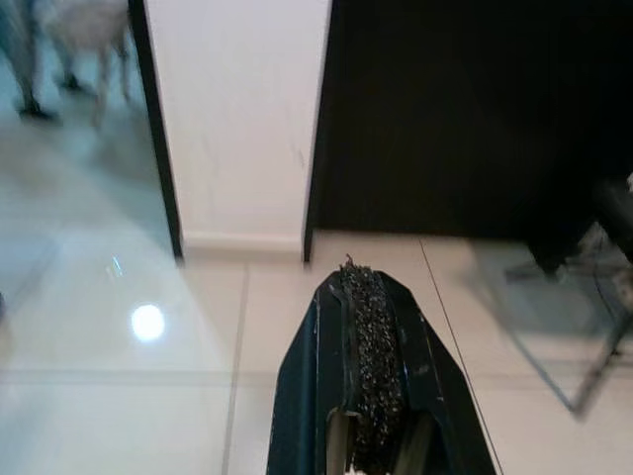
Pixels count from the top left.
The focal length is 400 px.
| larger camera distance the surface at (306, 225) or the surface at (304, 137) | the surface at (306, 225) |
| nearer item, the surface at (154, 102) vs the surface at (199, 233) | the surface at (154, 102) |
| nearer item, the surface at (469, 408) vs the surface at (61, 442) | the surface at (469, 408) |
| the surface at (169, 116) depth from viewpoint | 891 mm |
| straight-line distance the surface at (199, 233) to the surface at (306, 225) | 295 mm |
